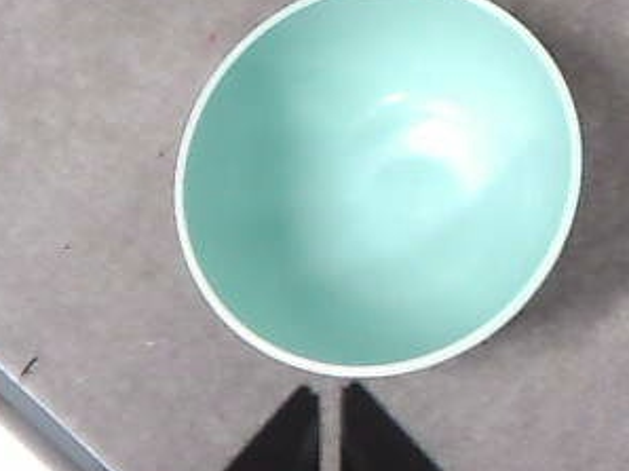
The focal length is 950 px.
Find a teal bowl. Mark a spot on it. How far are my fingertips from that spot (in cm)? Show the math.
Where the fingertips would meet: at (332, 416), depth ≈ 12.3 cm
Teal bowl: at (380, 153), depth ≈ 33.0 cm
Forward = object depth - fingertip depth = 33.0 - 12.3 = 20.7 cm
Right of the fingertips ≈ 1.8 cm
Down from the fingertips ≈ -4.2 cm
Total distance = √(forward² + right² + down²) = √(20.7² + 1.8² + (-4.2)²) = 21.2 cm
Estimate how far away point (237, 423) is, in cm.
32.2
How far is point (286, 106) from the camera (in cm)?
32.1
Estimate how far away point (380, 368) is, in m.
0.270
